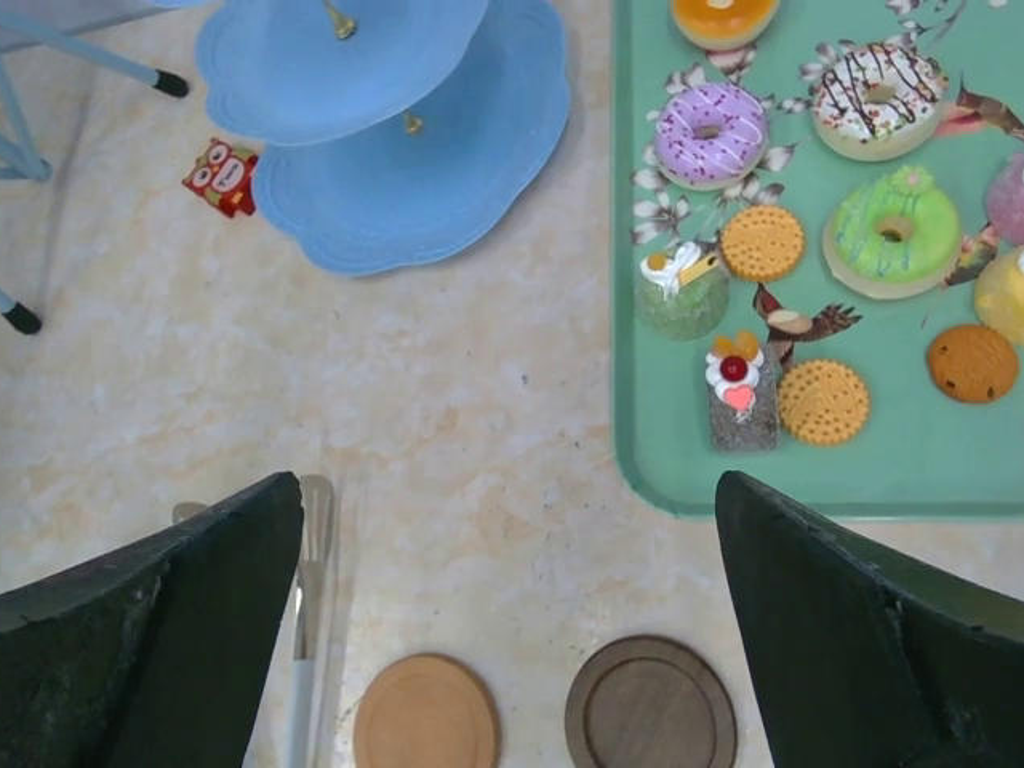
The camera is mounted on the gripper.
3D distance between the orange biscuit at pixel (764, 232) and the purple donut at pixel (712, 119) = 79 millimetres
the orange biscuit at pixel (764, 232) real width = 47 millimetres
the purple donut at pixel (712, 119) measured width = 65 millimetres
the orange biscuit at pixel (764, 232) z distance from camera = 410 millimetres
